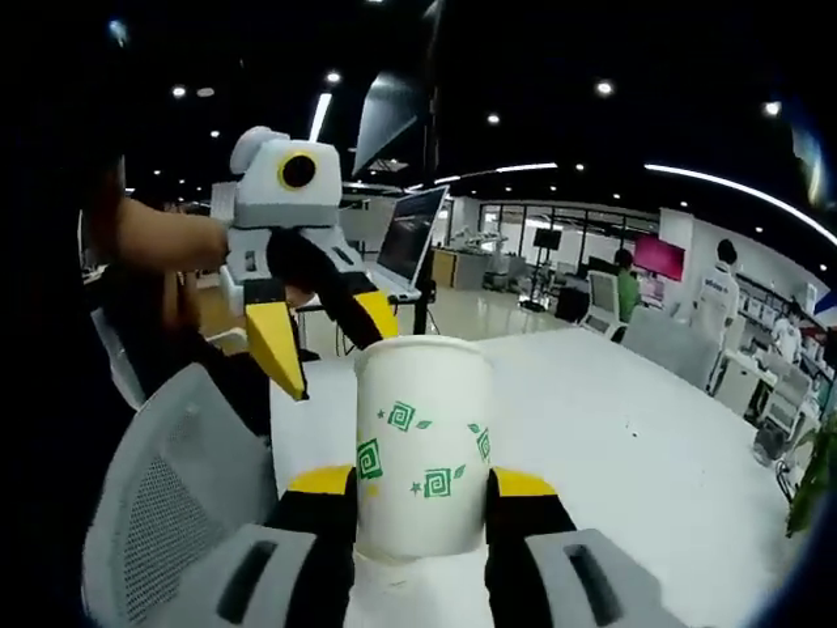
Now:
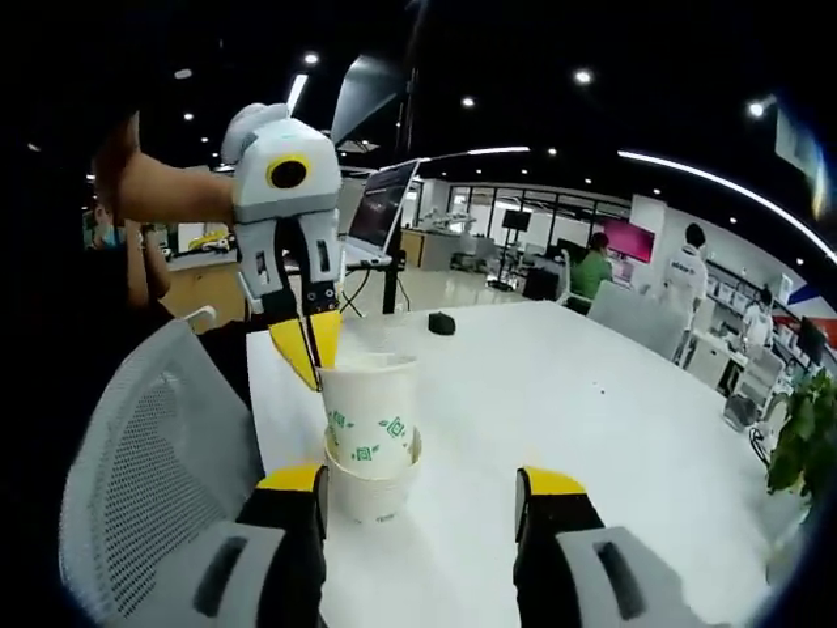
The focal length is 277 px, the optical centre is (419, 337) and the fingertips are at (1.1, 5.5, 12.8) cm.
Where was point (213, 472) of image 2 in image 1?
[229, 513]
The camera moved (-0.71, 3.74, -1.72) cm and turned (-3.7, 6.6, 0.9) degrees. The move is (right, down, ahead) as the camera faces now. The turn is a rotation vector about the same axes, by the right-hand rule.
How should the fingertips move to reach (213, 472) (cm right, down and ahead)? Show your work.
Same point in image 1: (229, 513)
Lens distortion: too large to triangulate
Estimated depth ≈ 19.1 cm
Right of the camera ≈ -20.3 cm
Down from the camera ≈ 13.3 cm
Offset = (right, down, depth) - fingertips = (-20.3, 13.3, 19.1) - (1.1, 5.5, 12.8) = (-21.4, 7.8, 6.3) cm
Between the fingers? no
